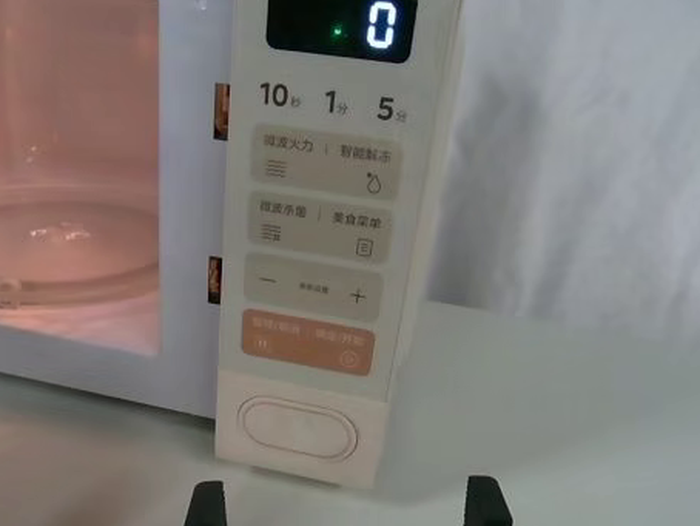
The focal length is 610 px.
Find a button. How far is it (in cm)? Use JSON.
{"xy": [298, 428], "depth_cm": 28.6}
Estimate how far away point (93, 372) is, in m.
0.334
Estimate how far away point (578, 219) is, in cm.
57.7
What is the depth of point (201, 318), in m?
0.289
